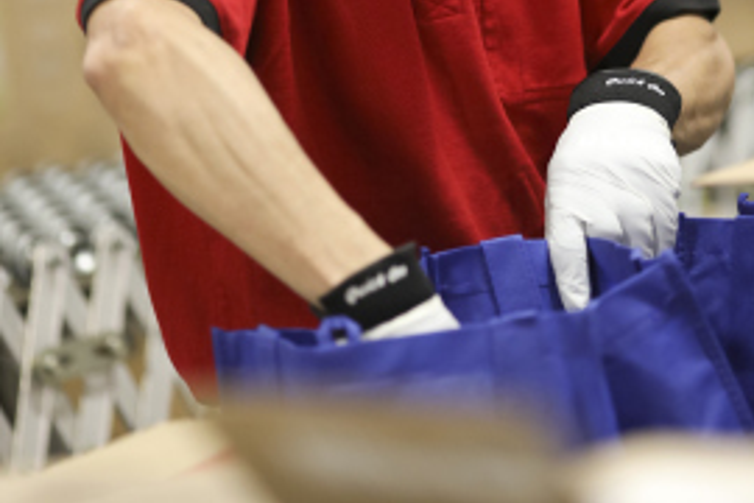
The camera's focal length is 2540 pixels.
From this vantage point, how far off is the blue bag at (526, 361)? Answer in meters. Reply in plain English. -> From where the picture was taken, the blue bag at (526, 361) is about 1.52 m away.
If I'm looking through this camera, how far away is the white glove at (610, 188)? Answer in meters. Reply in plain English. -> The white glove at (610, 188) lies at roughly 1.77 m from the camera.
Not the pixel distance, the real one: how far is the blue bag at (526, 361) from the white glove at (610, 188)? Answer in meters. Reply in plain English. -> The 3D distance between the blue bag at (526, 361) and the white glove at (610, 188) comes to 0.27 m.
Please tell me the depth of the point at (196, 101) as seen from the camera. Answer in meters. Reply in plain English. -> The distance from the camera to the point at (196, 101) is 1.60 m.
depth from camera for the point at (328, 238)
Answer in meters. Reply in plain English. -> The estimated depth of the point at (328, 238) from the camera is 1.57 m.
